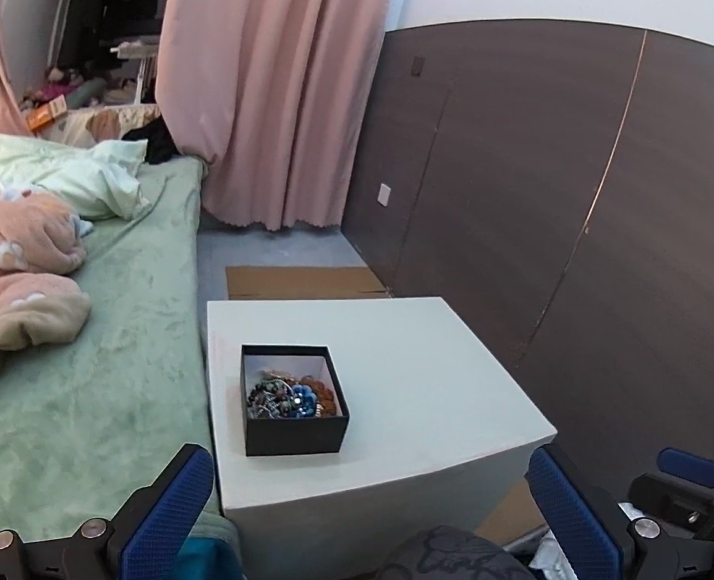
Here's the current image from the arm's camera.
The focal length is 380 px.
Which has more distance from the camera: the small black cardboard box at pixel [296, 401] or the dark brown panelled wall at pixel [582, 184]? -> dark brown panelled wall
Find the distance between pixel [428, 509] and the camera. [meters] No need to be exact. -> 0.43
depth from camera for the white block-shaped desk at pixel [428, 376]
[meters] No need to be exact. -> 0.53
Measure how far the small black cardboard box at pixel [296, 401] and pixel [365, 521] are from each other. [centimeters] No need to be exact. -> 17
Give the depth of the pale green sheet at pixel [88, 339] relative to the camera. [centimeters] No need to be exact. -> 44
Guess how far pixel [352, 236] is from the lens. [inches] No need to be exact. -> 80
